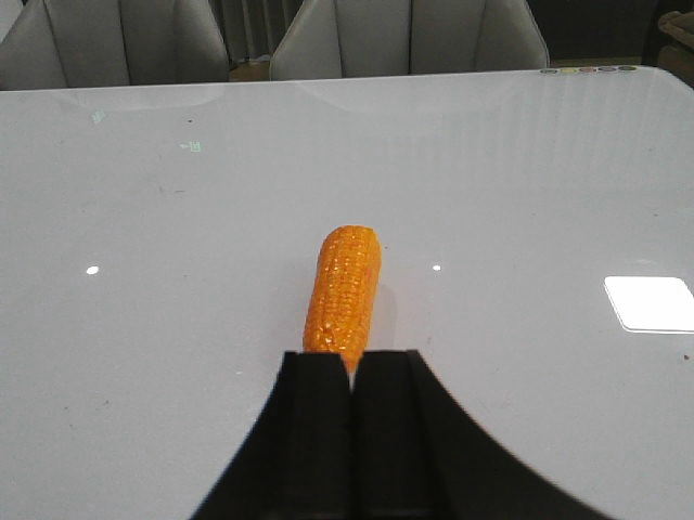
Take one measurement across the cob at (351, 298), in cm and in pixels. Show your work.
True size ≈ 4.0 cm
Edge pixels: (313, 292), (375, 303)
Size in pixels = √((375 − 313)² + (303 − 292)²) = 63 px
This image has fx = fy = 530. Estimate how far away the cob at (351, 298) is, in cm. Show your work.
Distance from the camera = focal length × true size / size in pixels = 530 × 4.0 / 63 = 33.7 cm
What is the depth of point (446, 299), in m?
0.38
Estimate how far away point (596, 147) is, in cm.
57.5
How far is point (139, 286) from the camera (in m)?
0.41
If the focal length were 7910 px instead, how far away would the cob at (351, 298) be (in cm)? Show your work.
Distance from the camera = focal length × true size / size in pixels = 7910 × 4.0 / 63 = 502.2 cm
